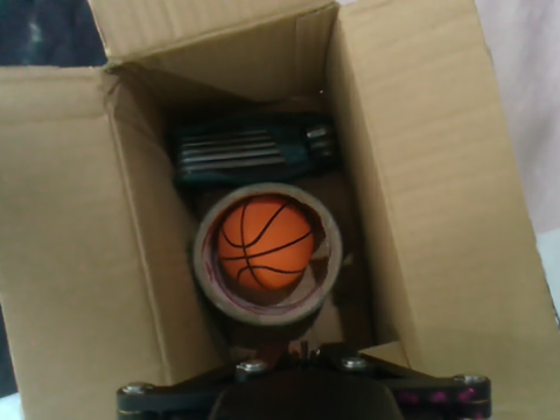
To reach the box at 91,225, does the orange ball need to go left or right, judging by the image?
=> left
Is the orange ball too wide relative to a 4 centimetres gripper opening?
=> yes
